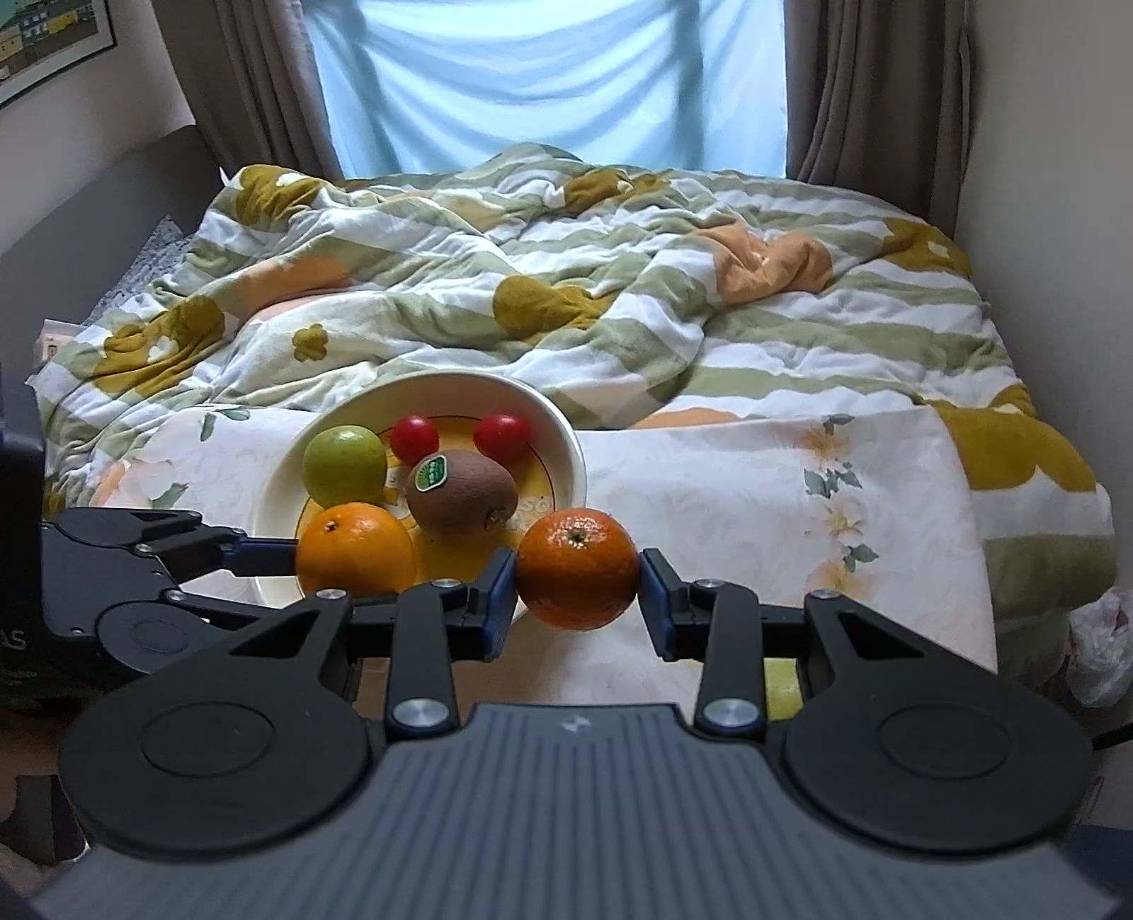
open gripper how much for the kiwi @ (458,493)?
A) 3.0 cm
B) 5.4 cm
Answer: B)
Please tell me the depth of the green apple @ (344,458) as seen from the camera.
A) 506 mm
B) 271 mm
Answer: B)
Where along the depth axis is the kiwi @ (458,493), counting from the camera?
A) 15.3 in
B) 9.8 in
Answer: B)
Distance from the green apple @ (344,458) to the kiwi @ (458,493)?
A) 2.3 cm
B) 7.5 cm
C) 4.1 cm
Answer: B)
